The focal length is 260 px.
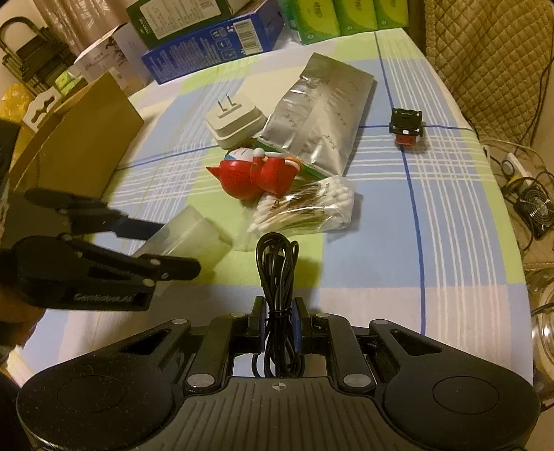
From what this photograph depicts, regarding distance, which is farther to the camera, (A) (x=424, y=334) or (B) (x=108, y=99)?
(B) (x=108, y=99)

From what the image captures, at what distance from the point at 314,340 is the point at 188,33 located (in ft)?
1.80

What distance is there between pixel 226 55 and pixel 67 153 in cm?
34.3

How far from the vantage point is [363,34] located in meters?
0.39

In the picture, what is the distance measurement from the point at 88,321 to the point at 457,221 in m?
0.37

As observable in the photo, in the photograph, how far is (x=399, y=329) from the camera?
0.254 feet

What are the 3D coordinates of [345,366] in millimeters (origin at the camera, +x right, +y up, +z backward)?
(18, -36, -60)

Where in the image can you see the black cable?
(277, 278)

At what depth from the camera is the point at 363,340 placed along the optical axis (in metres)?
0.08

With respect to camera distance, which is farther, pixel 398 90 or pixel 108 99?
pixel 108 99

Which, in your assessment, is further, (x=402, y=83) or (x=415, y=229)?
(x=402, y=83)

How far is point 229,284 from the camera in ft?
0.67

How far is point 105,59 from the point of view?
1.439 ft

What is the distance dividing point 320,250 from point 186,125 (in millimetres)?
284

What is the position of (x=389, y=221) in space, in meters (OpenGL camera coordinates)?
(0.087, 0.004, -0.194)

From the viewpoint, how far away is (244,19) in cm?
36.9

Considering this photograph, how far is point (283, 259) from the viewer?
0.482ft

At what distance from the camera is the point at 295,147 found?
22.4 cm
